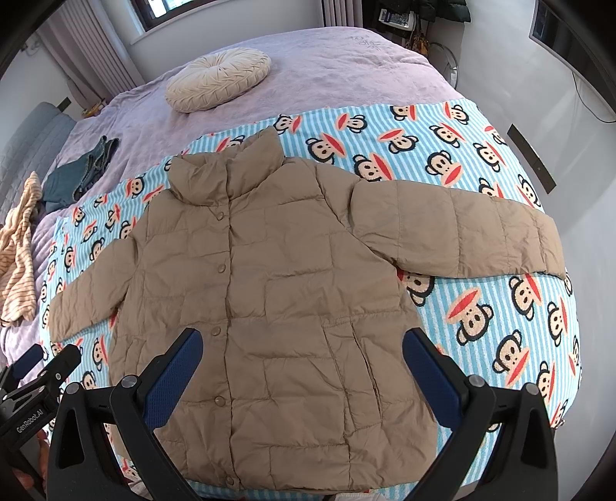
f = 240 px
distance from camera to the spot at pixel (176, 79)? 540 millimeters.
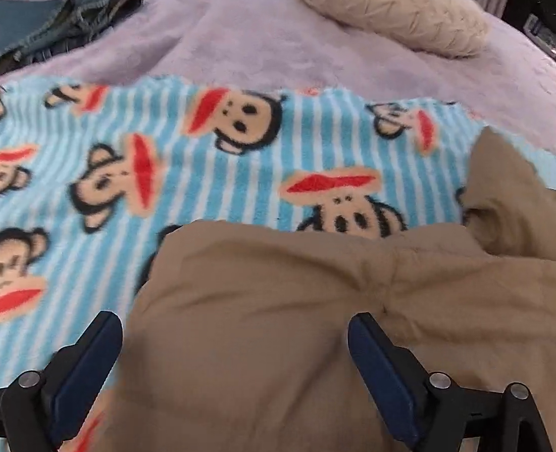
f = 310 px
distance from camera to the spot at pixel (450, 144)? 238 millimeters.
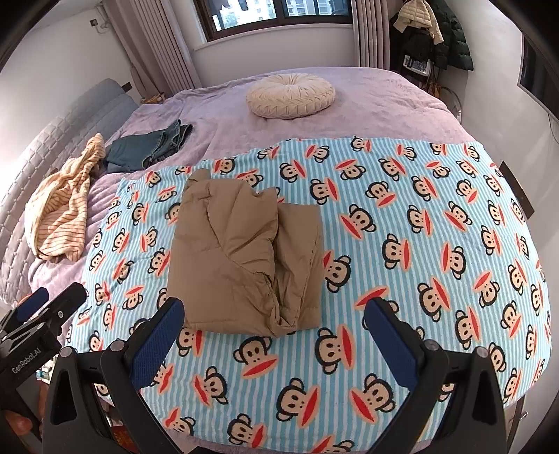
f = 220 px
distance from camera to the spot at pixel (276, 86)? 713 millimeters.
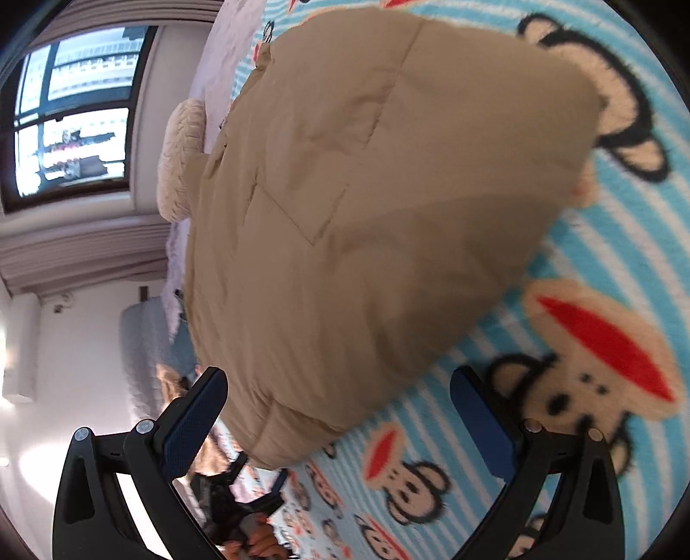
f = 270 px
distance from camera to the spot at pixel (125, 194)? 1401 millimeters.
